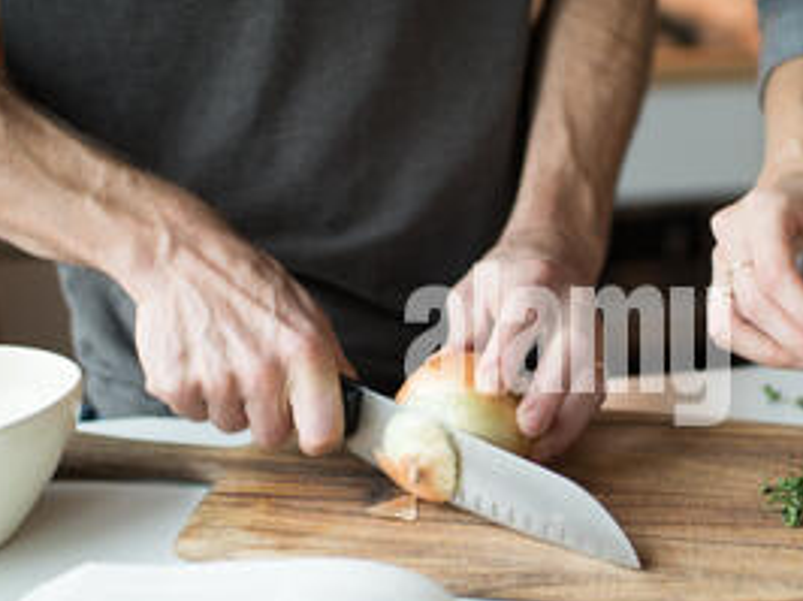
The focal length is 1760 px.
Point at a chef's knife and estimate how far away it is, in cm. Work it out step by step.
Position in the image: (502, 484)
Edge pixels: (342, 400), (638, 563)
Span in the image = sqrt((638 - 342)^2 + (563 - 400)^2) = 338 px
Actual span: about 16.9 cm
Distance from the camera = focal length * actual span / span in the image = 1760 * 16.9 / 338 = 88.0 cm
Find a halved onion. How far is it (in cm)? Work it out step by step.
Position in the image: (436, 418)
Edge pixels: (393, 481), (475, 354)
Span in the image = sqrt((475 - 393)^2 + (481 - 354)^2) = 151 px
Actual span: about 8.0 cm
Distance from the camera = focal length * actual span / span in the image = 1760 * 8.0 / 151 = 93.2 cm
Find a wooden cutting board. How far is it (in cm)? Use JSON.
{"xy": [611, 463], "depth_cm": 97.0}
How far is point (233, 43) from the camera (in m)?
1.05
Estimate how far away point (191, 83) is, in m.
1.06
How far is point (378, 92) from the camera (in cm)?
109.5
